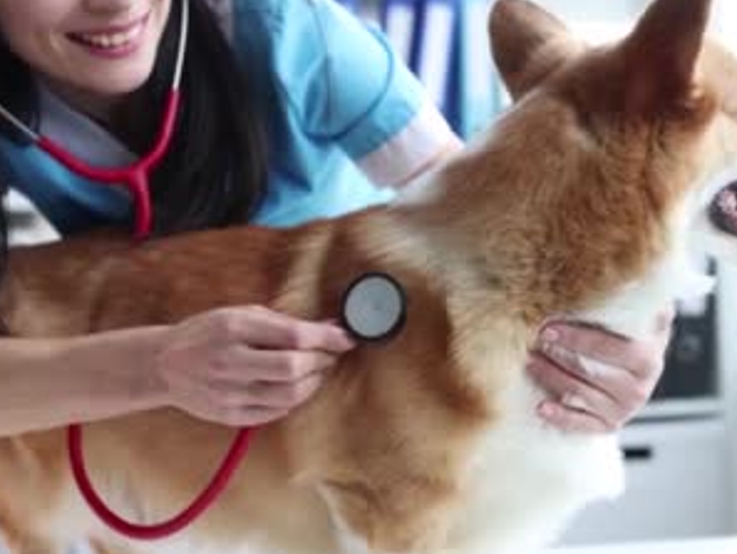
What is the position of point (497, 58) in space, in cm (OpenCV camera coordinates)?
(10, -17, 108)

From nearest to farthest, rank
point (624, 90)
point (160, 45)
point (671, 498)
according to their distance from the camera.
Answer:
point (624, 90) < point (160, 45) < point (671, 498)

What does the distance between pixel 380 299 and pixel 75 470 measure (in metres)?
0.29

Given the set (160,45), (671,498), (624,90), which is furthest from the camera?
(671,498)

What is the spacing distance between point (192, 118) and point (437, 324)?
1.29 ft

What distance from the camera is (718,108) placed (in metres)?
0.96

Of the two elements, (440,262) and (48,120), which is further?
(48,120)

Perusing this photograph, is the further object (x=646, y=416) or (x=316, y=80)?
(x=646, y=416)

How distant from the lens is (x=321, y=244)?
1032 mm

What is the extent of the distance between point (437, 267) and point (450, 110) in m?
1.57

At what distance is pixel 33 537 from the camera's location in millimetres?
1138

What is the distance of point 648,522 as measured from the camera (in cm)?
253

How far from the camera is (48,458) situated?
1.12 meters

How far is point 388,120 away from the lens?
53.5 inches

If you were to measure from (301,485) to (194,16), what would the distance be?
0.47 m

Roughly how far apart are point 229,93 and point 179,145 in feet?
0.23

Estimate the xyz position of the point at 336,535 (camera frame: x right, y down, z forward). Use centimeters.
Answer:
(-2, 18, 100)

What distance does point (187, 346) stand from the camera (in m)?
0.96

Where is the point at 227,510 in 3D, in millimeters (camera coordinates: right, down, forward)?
(-103, 170, 1020)

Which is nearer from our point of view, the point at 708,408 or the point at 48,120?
the point at 48,120

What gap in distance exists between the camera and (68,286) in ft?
3.74

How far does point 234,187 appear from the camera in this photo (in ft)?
4.11

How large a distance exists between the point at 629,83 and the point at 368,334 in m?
0.24
